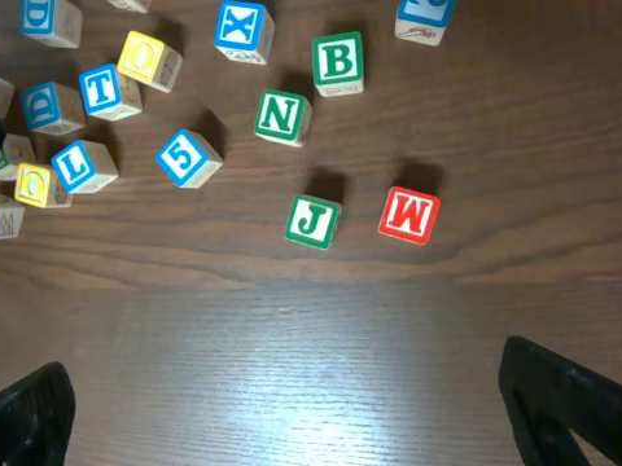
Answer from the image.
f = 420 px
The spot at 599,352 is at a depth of 28.1 centimeters.
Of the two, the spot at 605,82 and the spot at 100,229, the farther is the spot at 100,229.
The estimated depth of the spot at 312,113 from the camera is 29.6 centimeters.
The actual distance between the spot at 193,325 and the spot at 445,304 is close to 18.6 centimeters.
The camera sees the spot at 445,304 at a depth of 29.3 centimeters.
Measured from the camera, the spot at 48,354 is 34.7 centimeters away.
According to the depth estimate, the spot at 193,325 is 32.3 centimeters from the camera.
